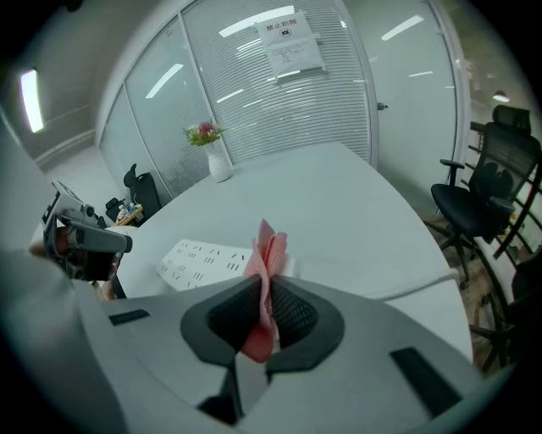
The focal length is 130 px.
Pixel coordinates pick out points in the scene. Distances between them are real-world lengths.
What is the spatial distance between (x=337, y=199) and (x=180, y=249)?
12.55 inches

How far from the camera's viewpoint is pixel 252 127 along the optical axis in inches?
33.61

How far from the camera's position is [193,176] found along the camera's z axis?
1.295 meters

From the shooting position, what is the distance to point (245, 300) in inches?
2.98

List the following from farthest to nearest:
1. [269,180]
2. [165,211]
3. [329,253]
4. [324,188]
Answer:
1. [165,211]
2. [269,180]
3. [324,188]
4. [329,253]

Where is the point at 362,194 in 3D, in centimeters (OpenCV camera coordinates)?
(19.7, -3.9, 22.9)

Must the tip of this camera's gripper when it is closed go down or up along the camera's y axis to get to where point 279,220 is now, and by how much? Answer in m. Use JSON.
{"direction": "up", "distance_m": 0.038}

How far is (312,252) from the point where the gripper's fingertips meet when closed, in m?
0.092

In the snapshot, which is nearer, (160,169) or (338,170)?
(338,170)

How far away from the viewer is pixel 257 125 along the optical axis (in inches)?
33.08

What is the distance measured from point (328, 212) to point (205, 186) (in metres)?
0.699

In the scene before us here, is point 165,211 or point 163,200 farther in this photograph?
point 163,200

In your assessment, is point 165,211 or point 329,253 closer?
point 329,253

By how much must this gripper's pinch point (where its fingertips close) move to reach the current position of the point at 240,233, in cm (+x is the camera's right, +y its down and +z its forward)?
(-4.6, -1.3, 14.0)

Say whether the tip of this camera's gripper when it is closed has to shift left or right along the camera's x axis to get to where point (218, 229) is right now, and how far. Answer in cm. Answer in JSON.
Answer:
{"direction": "left", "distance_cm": 10.7}

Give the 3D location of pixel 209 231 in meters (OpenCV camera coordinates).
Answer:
(-0.138, 0.044, 0.285)

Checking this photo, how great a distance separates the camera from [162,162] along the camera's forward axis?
127.5cm

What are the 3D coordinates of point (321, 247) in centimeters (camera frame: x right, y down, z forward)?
(7.5, 4.9, 16.8)

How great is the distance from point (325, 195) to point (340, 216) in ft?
0.256

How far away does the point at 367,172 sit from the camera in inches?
11.61

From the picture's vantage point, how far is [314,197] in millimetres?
274

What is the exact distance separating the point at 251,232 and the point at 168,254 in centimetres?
16.9

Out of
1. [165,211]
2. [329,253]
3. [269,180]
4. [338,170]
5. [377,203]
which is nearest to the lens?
[329,253]

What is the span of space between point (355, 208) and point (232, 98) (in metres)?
1.094

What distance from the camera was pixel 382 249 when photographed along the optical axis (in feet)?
0.428

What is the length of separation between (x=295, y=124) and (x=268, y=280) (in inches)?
38.37

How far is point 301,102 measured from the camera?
0.682 meters
